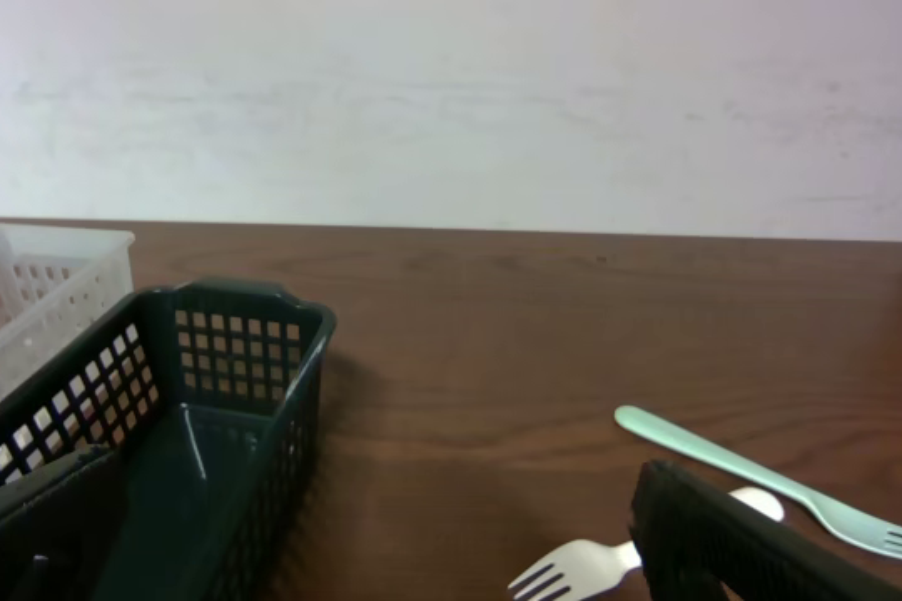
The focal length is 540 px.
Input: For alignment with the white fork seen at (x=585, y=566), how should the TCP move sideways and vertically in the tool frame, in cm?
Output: right: 10.2 centimetres / down: 15.8 centimetres
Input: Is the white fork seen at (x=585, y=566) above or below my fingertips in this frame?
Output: below
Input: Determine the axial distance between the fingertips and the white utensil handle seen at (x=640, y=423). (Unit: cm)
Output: 20.9 centimetres
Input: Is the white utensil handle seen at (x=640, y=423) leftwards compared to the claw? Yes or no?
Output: no
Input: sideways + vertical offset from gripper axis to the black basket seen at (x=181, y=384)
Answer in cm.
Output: left: 12.5 centimetres / down: 12.3 centimetres
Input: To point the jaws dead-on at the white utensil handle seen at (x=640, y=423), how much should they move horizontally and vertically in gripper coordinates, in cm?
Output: right: 16.8 centimetres / down: 14.4 centimetres
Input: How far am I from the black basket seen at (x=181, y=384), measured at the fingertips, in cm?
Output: 28.2 centimetres
